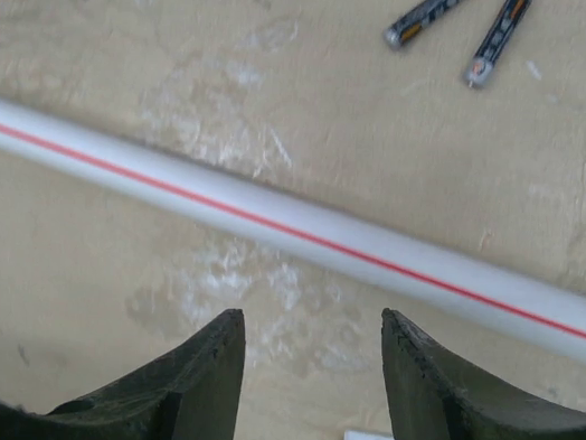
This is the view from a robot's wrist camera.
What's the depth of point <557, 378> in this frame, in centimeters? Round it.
20cm.
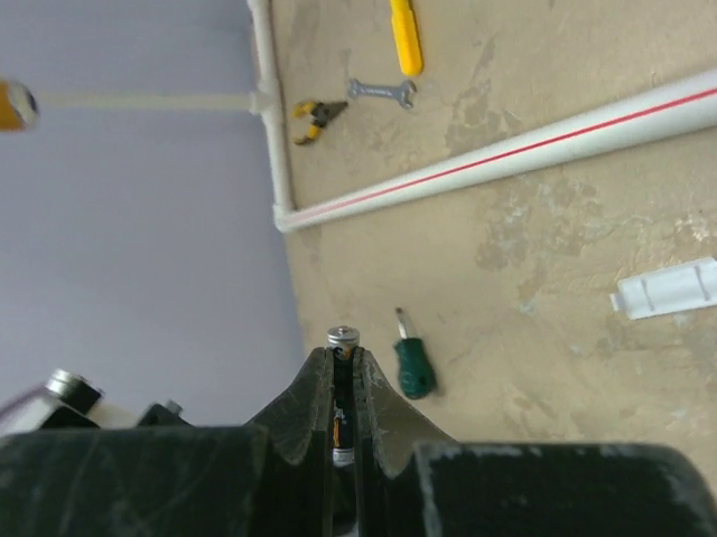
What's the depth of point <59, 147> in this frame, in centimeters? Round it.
77cm.
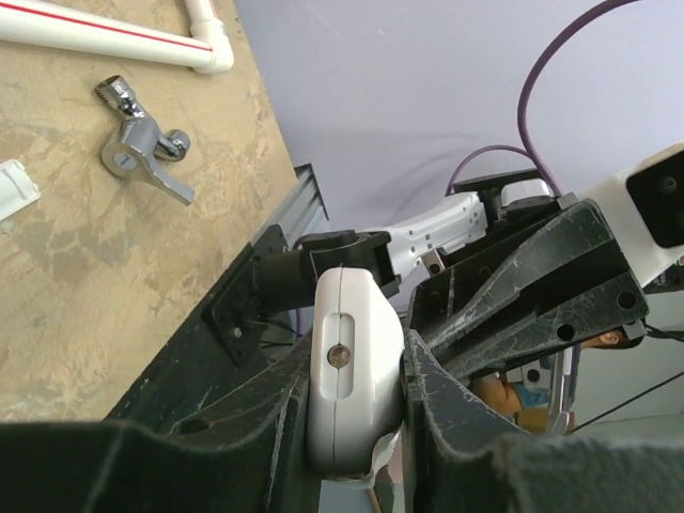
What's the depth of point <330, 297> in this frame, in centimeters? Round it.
11cm.
